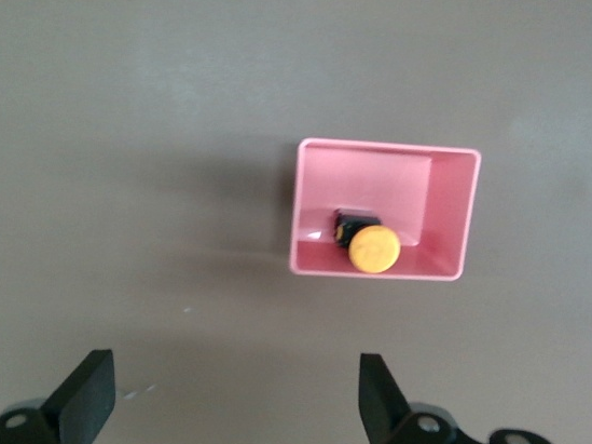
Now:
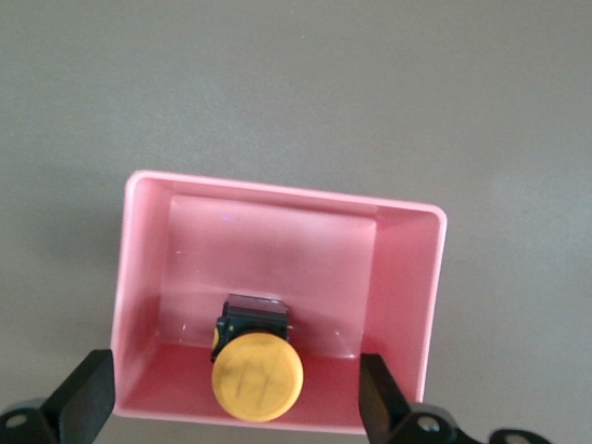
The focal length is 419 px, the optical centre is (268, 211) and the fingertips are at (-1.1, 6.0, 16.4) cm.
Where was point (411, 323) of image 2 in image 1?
[456, 219]
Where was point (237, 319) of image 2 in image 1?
[352, 221]
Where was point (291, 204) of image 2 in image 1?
[379, 150]
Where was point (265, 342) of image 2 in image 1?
[380, 229]
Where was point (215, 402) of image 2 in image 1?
[348, 264]
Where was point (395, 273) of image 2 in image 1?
[444, 191]
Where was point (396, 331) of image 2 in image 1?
[446, 224]
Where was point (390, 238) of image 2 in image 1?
[441, 168]
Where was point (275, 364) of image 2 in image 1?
[385, 241]
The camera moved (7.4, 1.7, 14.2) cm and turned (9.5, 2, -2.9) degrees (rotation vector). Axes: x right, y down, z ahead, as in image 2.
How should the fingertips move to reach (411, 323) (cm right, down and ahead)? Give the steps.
Same point in image 1: (456, 219)
Lens distortion: small, but the shift is too small to rely on once the turn is undone
Depth: about 20.6 cm
Right of the camera = (x - centre x) * depth / focal length = (411 - 268) * 20.6 / 419 = 7.0 cm
Down from the camera = (y - centre y) * depth / focal length = (323 - 211) * 20.6 / 419 = 5.5 cm
From the fingertips = (right, down, depth) - fingertips = (7.0, 5.5, 20.6) - (-1.1, 6.0, 16.4) = (8.1, -0.5, 4.2) cm
Would the fingertips close on that exact spot? no
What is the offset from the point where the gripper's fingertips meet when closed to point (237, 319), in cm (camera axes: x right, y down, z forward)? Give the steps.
Same point in image 1: (352, 221)
Lens distortion: small
Corrected for the turn = (352, 221) rotated by (-9.5, -2, 2.9) degrees = (336, 295)
Shift in x = 336 - 237 = 99 px
Pixels from centre = 336 - 268 = 68 px
Depth = (focal length * move right - pixels from centre * move ahead) / shift = (419 * 7.4 - 68 * 14.2) / 99 = (3100.6 - 965.6) / 99 = 2135 / 99 = 21.6 cm
Right of the camera = (x - centre x) * depth / focal length = (237 - 268) * 21.6 / 419 = -1.6 cm
Down from the camera = (y - centre y) * depth / focal length = (319 - 211) * 21.6 / 419 = 5.6 cm
From the fingertips = (right, down, depth) - fingertips = (-1.6, 5.6, 21.6) - (-1.1, 6.0, 16.4) = (-0.5, -0.4, 5.2) cm
Would the fingertips close on that exact spot? no
